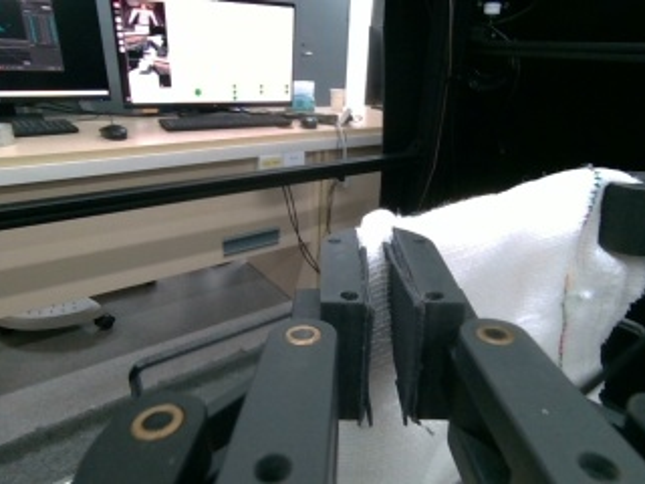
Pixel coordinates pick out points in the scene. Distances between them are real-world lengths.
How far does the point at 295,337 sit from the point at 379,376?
0.04m

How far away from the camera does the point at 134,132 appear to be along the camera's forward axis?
4.380 ft

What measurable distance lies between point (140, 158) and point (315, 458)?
1237mm

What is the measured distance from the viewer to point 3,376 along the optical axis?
141.9cm

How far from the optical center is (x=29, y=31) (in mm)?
1281

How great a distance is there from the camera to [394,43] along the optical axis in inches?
47.66

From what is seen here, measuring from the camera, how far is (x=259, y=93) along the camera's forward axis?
167.1 cm

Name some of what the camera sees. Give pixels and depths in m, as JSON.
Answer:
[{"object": "monitors", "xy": [206, 49], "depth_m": 1.515}]

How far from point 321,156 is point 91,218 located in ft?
2.43

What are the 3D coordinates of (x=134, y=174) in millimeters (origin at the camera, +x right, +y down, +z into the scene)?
(-504, -181, 1176)

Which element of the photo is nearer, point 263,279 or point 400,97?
point 400,97

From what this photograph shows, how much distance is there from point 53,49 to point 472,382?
1630 millimetres

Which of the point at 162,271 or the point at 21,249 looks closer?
the point at 21,249

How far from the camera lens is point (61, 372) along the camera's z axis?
1.44 m

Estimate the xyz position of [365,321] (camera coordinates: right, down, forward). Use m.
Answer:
(0.008, 0.014, 0.079)

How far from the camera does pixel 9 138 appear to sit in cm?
110.5

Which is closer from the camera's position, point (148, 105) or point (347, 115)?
point (148, 105)

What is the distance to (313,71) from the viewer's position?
4.62 meters
